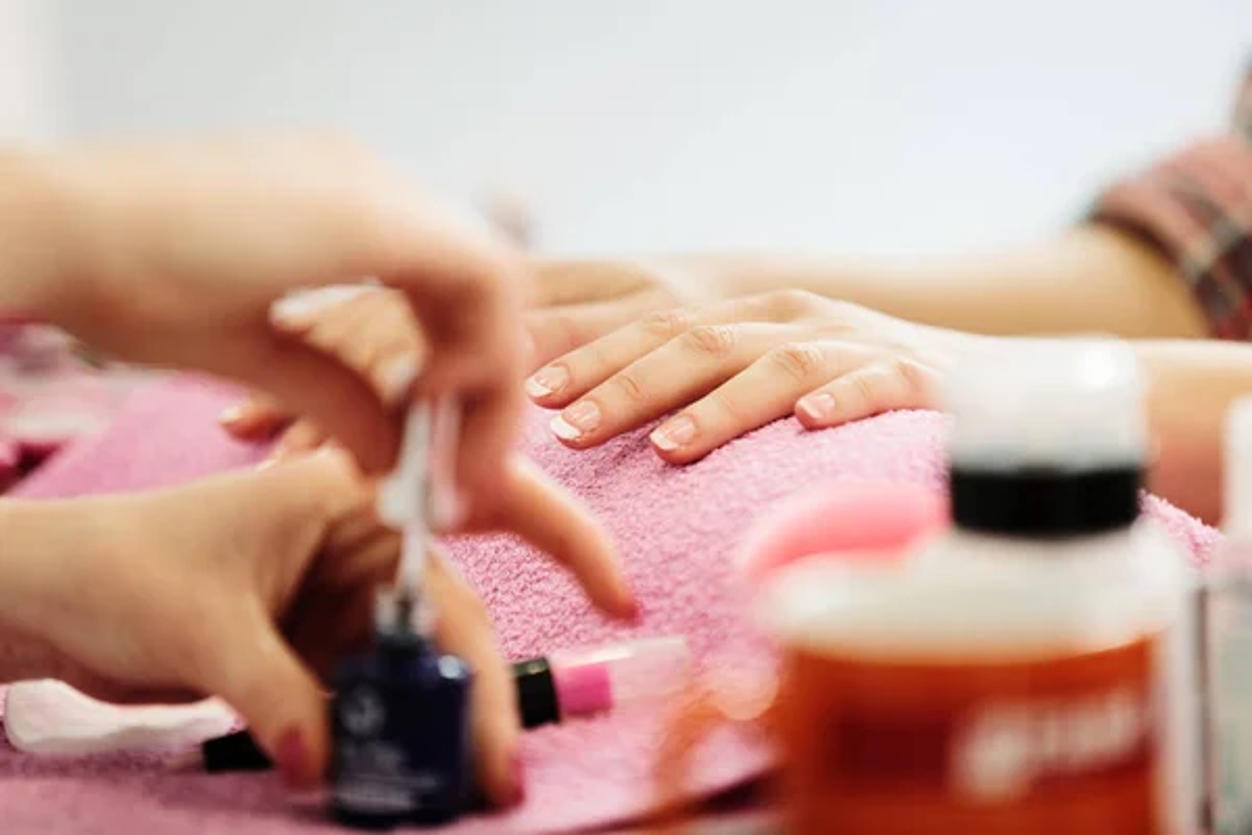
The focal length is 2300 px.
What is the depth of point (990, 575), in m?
0.44
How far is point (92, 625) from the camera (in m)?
0.56
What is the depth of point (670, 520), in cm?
64.1
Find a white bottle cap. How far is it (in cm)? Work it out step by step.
Location: (1048, 406)
Endpoints: (946, 408), (1142, 403)
Span in the image = sqrt((1142 - 946)**2 + (408 - 403)**2) = 196 px
Real span ~ 3.8 cm
Distance = focal length * real span / span in the image = 2300 * 3.8 / 196 = 44.6 cm
